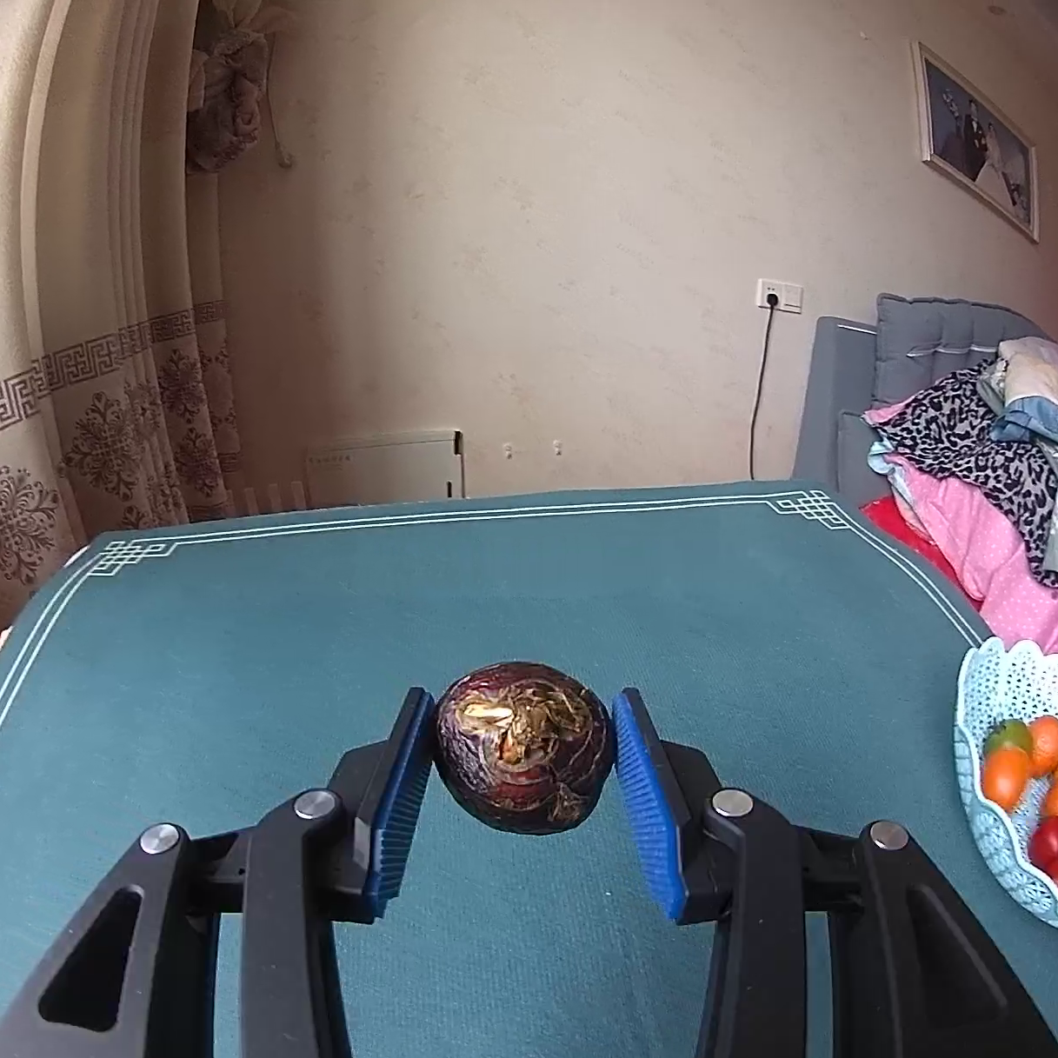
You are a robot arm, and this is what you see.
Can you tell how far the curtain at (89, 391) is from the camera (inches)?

18.7

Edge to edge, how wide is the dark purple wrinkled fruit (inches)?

1.5

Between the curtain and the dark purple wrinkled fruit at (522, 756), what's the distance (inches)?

27.7

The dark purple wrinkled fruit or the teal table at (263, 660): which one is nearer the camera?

dark purple wrinkled fruit

